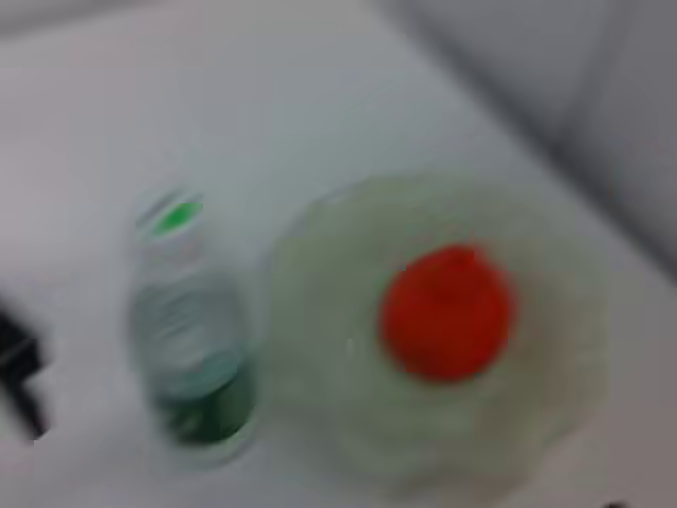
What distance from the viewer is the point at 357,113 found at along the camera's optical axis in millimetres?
591

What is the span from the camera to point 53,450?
0.380 meters

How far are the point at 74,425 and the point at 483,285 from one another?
10.31 inches

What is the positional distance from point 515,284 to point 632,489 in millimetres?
143

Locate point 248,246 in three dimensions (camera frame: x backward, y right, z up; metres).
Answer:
(-0.489, -0.075, 0.007)

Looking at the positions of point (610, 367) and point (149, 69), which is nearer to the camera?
point (610, 367)

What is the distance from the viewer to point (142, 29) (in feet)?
2.192

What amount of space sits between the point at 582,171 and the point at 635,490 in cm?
28.2

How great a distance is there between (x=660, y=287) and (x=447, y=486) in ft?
0.742

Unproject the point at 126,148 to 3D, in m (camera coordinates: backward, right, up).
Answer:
(-0.555, -0.189, 0.092)

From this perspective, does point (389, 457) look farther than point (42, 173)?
No

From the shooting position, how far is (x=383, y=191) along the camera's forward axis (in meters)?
0.469

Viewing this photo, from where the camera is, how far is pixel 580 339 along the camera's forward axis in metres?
0.438

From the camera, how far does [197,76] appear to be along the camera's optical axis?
2.035 ft

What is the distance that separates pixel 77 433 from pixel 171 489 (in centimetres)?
7.0

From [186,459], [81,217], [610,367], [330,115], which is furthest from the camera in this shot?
[330,115]

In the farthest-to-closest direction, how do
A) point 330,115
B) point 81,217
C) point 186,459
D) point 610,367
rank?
point 330,115
point 81,217
point 610,367
point 186,459

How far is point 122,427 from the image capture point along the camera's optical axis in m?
0.390

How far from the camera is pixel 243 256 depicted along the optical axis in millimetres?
482

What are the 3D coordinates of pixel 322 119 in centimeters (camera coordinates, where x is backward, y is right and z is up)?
(-58.5, -2.2, 12.5)

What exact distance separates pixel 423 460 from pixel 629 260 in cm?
23.1

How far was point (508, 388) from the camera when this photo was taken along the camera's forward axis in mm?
409

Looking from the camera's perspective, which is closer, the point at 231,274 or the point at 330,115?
the point at 231,274
